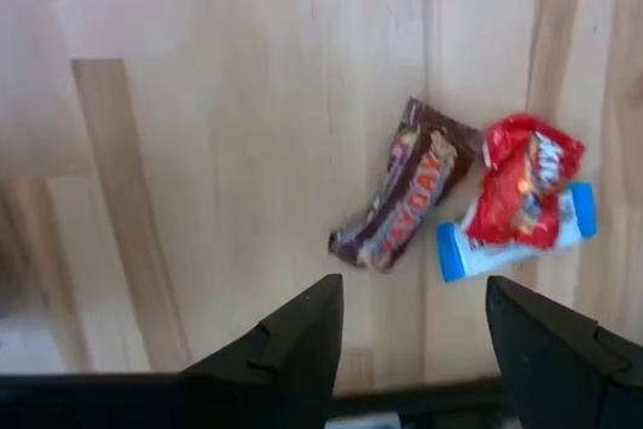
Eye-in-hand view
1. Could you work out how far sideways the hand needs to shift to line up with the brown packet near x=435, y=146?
right 0.6 inches
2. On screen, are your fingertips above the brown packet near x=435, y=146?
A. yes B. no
B.
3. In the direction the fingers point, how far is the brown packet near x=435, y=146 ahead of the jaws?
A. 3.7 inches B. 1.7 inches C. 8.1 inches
A.
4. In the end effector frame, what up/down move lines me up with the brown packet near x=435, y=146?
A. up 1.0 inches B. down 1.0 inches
A.
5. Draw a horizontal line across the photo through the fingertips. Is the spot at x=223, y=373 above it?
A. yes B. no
B.
